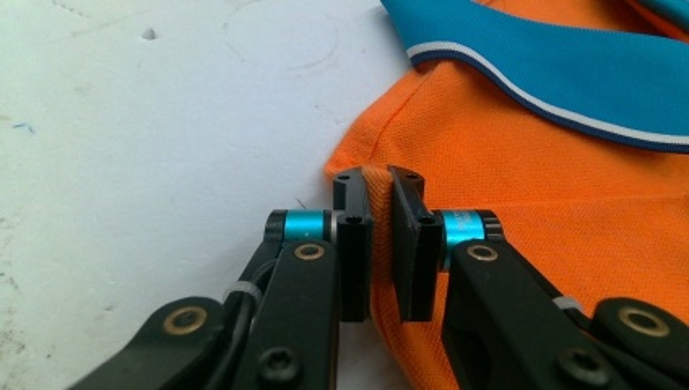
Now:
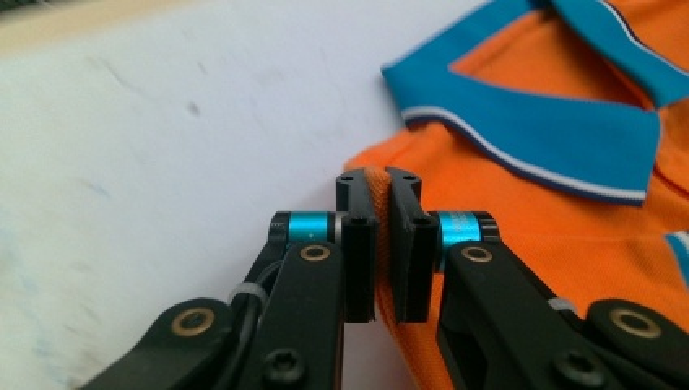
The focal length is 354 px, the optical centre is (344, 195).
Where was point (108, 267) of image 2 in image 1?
[35, 221]
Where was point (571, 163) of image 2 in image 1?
[602, 98]
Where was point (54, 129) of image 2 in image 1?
out of view
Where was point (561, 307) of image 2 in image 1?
on the gripper
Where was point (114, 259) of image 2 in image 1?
[44, 211]
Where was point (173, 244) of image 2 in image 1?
[124, 192]
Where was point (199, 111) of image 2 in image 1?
[157, 36]
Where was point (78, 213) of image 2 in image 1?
out of view
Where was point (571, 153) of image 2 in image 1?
[601, 87]
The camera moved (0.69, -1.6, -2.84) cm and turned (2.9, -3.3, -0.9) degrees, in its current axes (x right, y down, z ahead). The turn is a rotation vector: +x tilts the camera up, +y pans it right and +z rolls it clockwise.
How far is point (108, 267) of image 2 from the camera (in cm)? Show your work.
In image 1: (35, 221)
Lens distortion: small
With the camera's turn undone = (35, 221) rotated by (-2.9, 3.3, 0.9) degrees = (67, 233)
Parallax in x = 67 - 108 = -41 px
Pixels from centre = 67 - 344 = -277 px
Depth = (focal length * move right - pixels from centre * move ahead) / parallax = (354 * 0.69 - (-277) * (-2.84)) / (-41) = (244.26 - 786.68) / (-41) = -542.42 / (-41) = 13.2 cm
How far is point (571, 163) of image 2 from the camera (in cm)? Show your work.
In image 1: (602, 98)
Lens distortion: small
With the camera's turn undone = (602, 98) rotated by (-2.9, 3.3, 0.9) degrees = (632, 117)
Parallax in x = 632 - 571 = 61 px
Pixels from centre = 632 - 344 = 288 px
Depth = (focal length * move right - pixels from centre * move ahead) / parallax = (354 * 0.69 - 288 * (-2.84)) / 61 = (244.26 - (-817.92)) / 61 = 1062.18 / 61 = 17.4 cm
